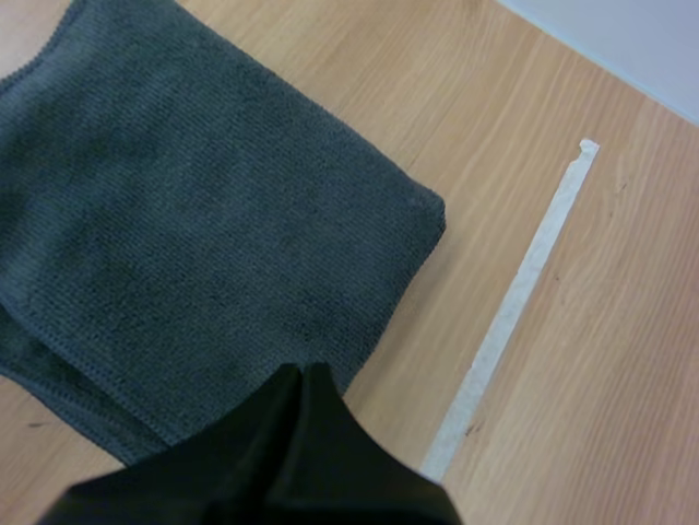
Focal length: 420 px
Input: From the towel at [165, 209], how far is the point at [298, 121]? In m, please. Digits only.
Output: 0.085
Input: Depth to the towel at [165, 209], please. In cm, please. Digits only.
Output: 20.3
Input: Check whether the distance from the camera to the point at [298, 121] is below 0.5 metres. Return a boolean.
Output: true
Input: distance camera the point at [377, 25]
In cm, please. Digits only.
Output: 30.4
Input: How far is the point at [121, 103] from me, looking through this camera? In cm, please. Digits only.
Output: 20.6
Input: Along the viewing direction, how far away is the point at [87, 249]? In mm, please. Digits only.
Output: 189
